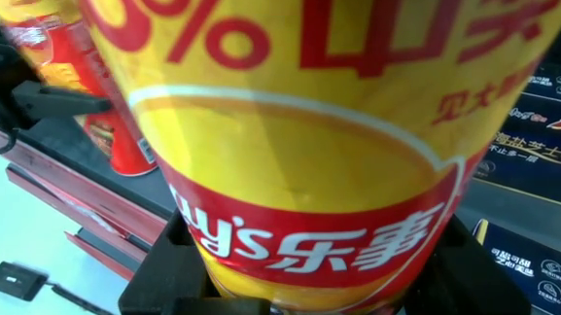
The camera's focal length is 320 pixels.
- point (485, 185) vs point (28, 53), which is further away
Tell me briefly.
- Point (485, 185) is the more distant one.
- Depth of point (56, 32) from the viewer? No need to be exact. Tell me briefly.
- It's roughly 20 centimeters from the lens.
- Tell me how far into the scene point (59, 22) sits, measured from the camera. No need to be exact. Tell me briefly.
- It's 20 centimeters away.
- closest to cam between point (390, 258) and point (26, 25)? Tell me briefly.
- Closer: point (390, 258)
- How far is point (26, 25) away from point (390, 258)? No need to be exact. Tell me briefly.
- That's roughly 24 centimeters.
